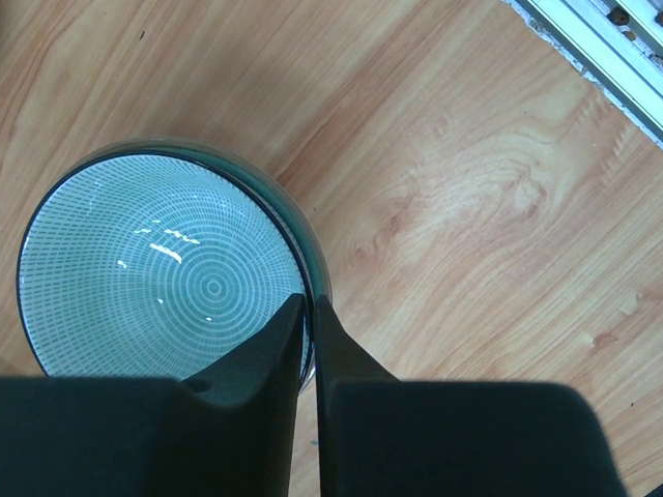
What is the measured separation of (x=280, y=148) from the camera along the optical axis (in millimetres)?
211

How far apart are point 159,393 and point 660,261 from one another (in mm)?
244

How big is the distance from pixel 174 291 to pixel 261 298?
0.04 meters

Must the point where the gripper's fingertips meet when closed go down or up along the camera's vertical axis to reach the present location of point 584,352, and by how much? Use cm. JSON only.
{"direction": "down", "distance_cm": 3.4}

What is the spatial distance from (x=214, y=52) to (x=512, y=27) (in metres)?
0.13

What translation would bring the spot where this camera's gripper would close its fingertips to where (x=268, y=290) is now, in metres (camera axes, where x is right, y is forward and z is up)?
(-0.018, 0.035, 0.001)

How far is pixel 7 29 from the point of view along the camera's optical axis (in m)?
0.21

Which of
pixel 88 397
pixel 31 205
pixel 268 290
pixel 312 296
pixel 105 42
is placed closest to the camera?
pixel 88 397

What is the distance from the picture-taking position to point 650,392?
227 mm

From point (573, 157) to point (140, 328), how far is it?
0.667 feet

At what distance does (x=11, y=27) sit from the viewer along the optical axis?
0.678ft

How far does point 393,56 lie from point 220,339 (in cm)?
14.5

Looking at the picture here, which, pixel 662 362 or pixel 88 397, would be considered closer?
pixel 88 397

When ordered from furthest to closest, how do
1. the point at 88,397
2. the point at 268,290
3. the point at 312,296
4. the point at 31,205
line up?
1. the point at 31,205
2. the point at 268,290
3. the point at 312,296
4. the point at 88,397

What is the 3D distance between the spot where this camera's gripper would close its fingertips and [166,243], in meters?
0.07

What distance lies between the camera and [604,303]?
0.712 feet

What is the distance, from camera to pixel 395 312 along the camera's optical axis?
0.23m

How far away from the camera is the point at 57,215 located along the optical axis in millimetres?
158

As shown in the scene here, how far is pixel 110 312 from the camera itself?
178 millimetres

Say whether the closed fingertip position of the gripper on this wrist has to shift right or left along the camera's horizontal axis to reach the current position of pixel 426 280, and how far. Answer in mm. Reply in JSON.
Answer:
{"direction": "right", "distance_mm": 54}

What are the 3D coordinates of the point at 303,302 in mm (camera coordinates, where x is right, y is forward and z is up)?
(-9, 135, -16)

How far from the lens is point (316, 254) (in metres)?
0.16

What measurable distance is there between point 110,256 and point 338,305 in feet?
0.36

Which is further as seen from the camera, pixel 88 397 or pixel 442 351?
pixel 442 351

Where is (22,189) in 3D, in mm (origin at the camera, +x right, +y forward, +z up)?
(-160, 227, 30)

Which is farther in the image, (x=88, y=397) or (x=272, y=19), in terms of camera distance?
(x=272, y=19)

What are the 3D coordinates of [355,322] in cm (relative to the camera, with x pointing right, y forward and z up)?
(1.2, 23.0, -3.8)
